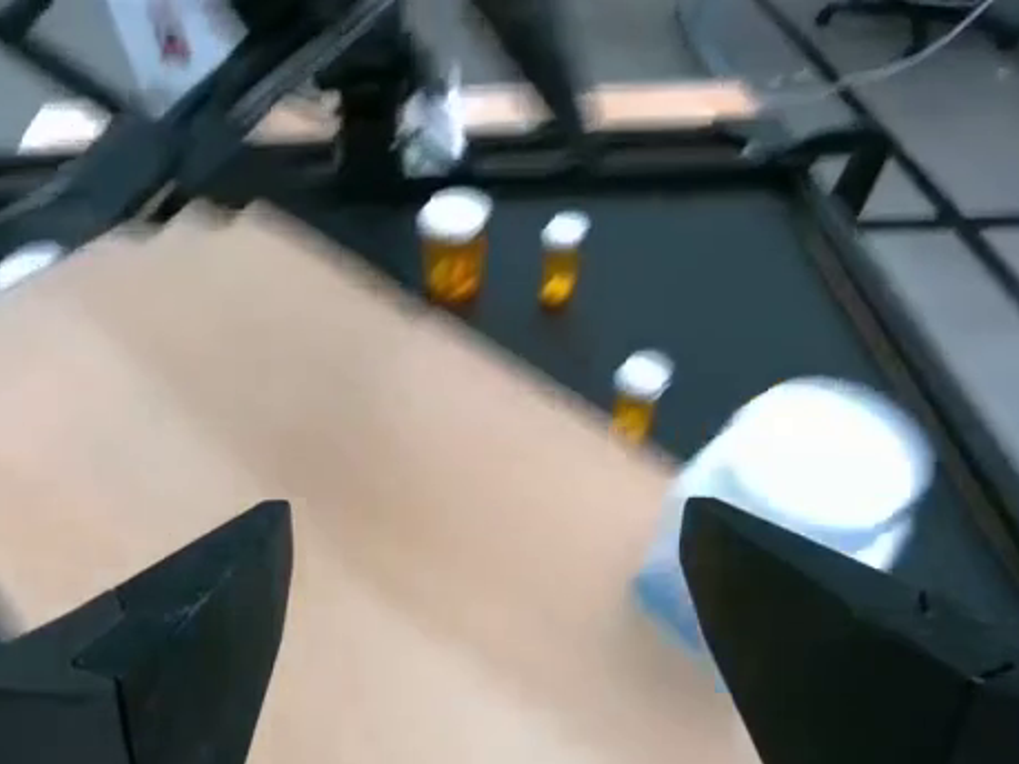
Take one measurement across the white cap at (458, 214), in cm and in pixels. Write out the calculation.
Physical span ≈ 4.9 cm
Edge pixels: (418, 214), (489, 214)
Span in pixels = 489 - 418 = 71 px
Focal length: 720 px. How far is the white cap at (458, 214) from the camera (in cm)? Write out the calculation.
Depth = focal length × physical span / span in pixels = 720 × 4.9 / 71 = 49.7 cm
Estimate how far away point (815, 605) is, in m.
0.07
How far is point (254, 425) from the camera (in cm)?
27.9
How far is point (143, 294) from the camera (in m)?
0.33
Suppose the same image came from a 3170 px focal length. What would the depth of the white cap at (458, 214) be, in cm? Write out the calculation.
Depth = focal length × physical span / span in pixels = 3170 × 4.9 / 71 = 218.8 cm
